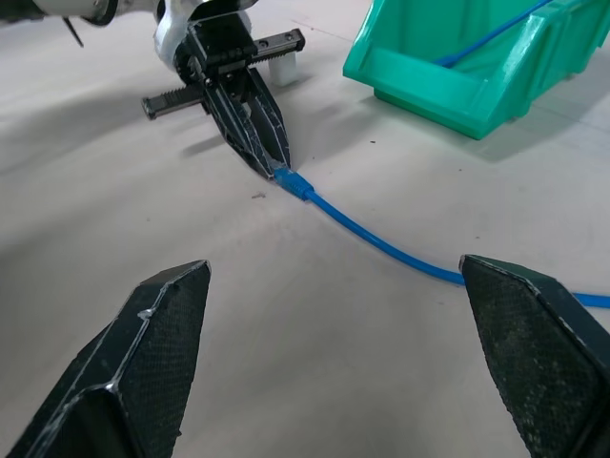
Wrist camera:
Estimate how far from the lens the spot at pixel (578, 80) is. Answer in centimeters. Answer in JSON.

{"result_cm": 27.6}

Could you estimate how far the spot at pixel (210, 193) is from the camera? Answer in centimeters. Answer in JSON.

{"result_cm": 23.2}

the spot at pixel (416, 160) further than 30 centimetres from cam
Answer in JSON.

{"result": false}

Estimate how far from the lens the spot at pixel (371, 230) is. Answer in centimeters. Answer in JSON.

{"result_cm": 19.5}

Is the spot at pixel (418, 180) nearer the camera than the spot at pixel (108, 121) is? Answer in JSON.

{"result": true}

Give me the depth of the spot at pixel (170, 393). Answer in centimeters. Answer in JSON.

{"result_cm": 7.3}

what is distance between the spot at pixel (578, 80) and the spot at pixel (170, 393)
Answer in centimeters. Answer in JSON.

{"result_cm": 33.9}

